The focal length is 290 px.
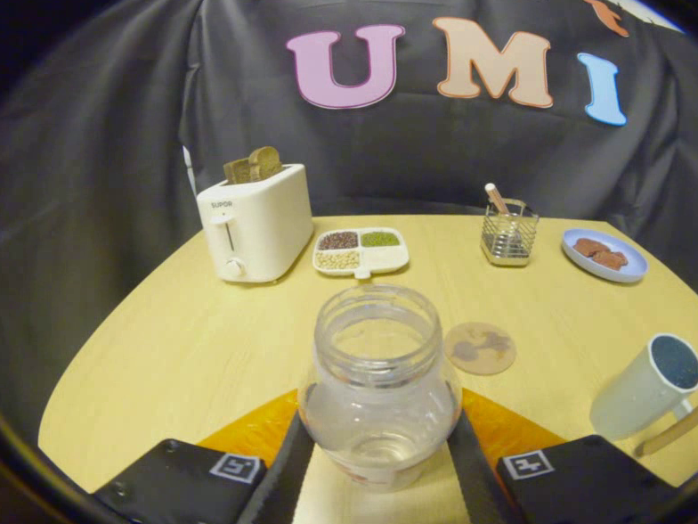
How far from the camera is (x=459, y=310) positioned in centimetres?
33.4

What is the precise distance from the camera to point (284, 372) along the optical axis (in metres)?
0.278

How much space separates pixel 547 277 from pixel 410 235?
25.1cm

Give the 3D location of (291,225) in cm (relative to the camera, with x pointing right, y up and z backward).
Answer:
(-9.0, 6.6, -44.7)

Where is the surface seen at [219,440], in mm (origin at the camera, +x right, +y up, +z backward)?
(-55, -79, -87)

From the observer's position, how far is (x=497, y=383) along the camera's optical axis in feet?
0.776

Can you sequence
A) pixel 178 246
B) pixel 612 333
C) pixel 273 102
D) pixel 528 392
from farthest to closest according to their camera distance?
pixel 178 246 → pixel 273 102 → pixel 612 333 → pixel 528 392

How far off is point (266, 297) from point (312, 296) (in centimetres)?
6.5

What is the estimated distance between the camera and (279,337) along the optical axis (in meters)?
0.324

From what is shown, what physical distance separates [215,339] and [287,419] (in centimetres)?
25.5

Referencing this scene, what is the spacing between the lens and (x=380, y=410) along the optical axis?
3.53 inches

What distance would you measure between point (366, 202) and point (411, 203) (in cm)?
12.1

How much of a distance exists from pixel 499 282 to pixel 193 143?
2.675ft

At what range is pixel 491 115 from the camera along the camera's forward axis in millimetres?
593

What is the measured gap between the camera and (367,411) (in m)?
0.090

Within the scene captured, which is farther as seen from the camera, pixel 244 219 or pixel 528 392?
pixel 244 219

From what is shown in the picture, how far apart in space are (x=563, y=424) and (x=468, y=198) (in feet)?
2.213

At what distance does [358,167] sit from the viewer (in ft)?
2.349

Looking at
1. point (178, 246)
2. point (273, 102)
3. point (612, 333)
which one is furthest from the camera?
point (178, 246)

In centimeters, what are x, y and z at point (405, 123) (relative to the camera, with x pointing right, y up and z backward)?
(12.7, 39.5, -63.9)

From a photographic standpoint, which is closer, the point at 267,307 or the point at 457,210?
the point at 267,307

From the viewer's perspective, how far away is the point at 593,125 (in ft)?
1.761

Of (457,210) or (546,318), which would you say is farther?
(457,210)
